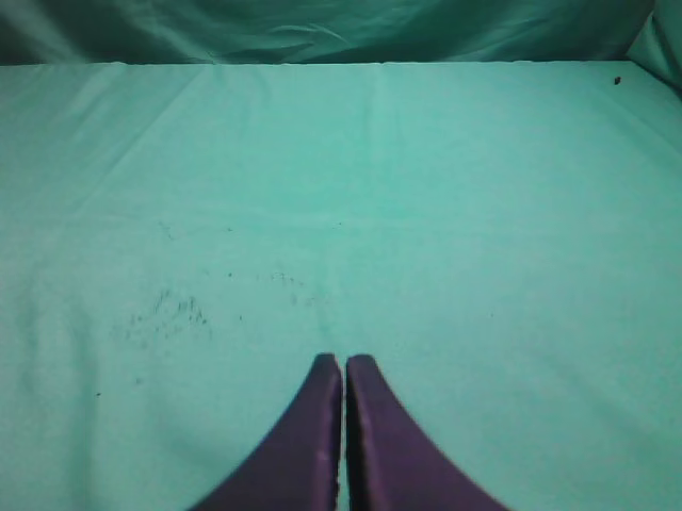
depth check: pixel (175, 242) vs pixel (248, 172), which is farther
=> Pixel (248, 172).
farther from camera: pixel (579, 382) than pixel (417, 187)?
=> No.
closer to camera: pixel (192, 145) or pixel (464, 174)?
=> Pixel (464, 174).
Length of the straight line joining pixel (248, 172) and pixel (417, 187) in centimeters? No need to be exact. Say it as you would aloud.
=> Fifteen centimetres.
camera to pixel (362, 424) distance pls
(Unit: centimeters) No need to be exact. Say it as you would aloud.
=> Nine centimetres.
